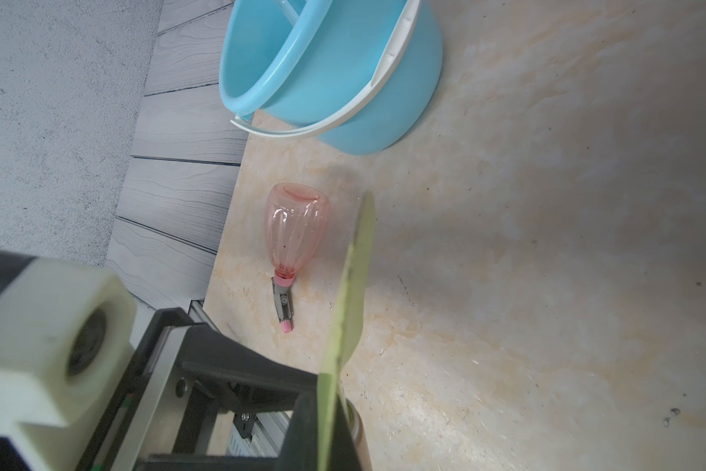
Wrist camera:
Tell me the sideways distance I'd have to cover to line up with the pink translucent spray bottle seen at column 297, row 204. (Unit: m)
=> 0.029 left
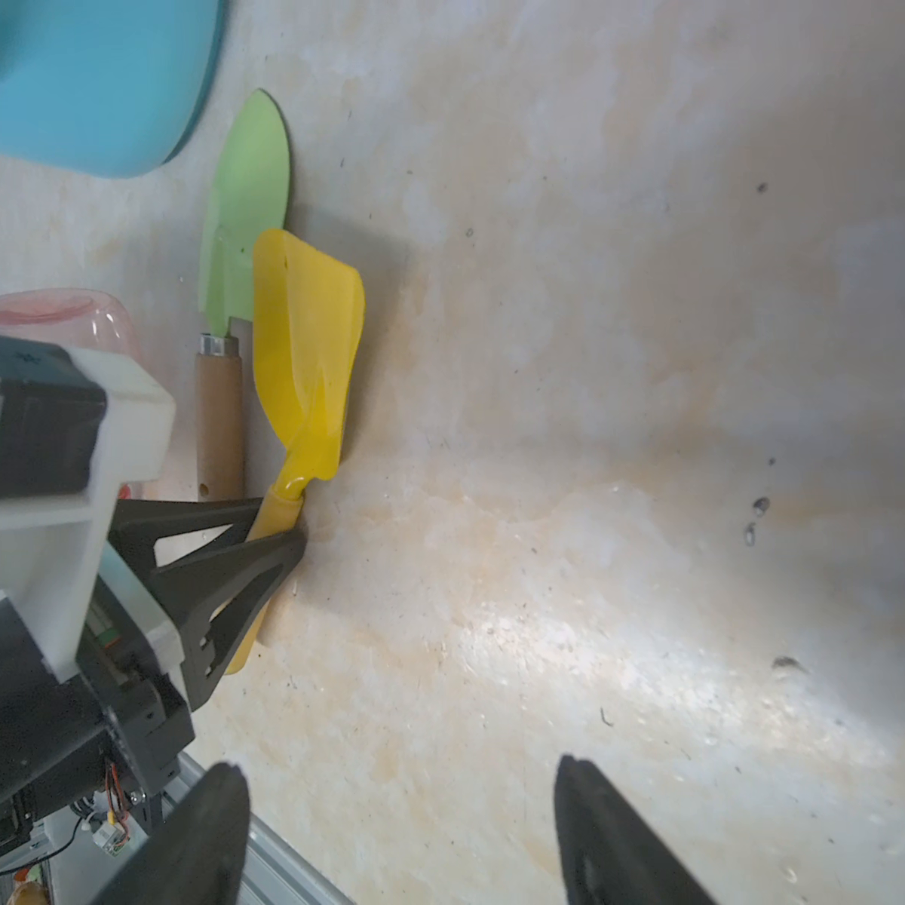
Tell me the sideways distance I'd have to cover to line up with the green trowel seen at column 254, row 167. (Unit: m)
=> 0.068 left
